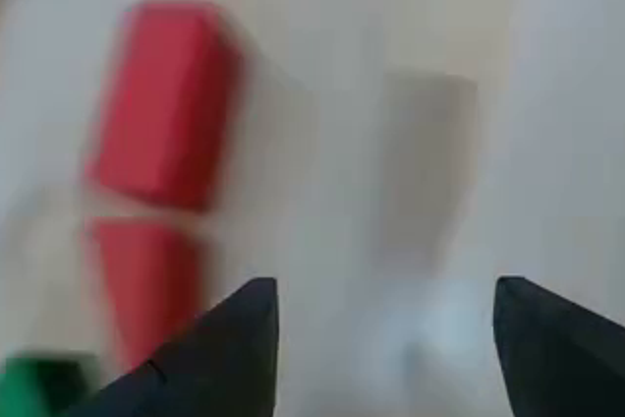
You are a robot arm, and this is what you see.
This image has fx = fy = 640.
**Length of the red block located at 177,67 (longest side)?
(A) 29 mm
(B) 63 mm**
B

**Can you tell whether the red block located at 177,67 is broader than 20 mm?
(A) No
(B) Yes**
B

**Guess how far the red block located at 177,67 is from the lens.
(A) 593 mm
(B) 336 mm
(C) 1045 mm
(D) 191 mm**
D

**Camera distance of the green block located at 38,386?
(A) 294 mm
(B) 174 mm**
B

